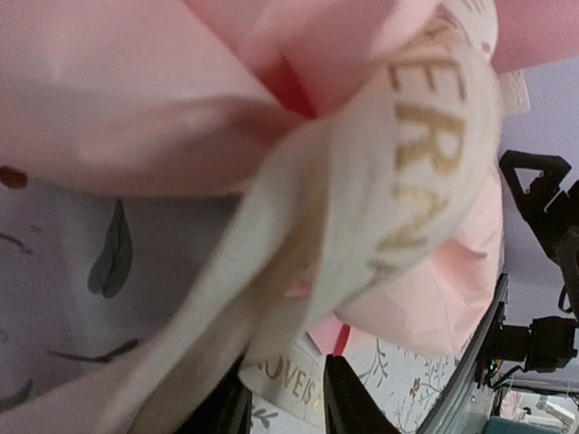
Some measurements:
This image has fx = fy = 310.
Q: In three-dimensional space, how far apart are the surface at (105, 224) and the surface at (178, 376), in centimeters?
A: In the real scene, the surface at (105, 224) and the surface at (178, 376) are separated by 4.6 centimeters, point to point.
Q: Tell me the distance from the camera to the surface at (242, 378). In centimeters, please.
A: The camera's distance to the surface at (242, 378) comes out to 8.7 centimeters.
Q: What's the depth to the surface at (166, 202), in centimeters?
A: Measured from the camera, the surface at (166, 202) is 8.2 centimeters away.
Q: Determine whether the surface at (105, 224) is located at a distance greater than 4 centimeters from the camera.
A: yes
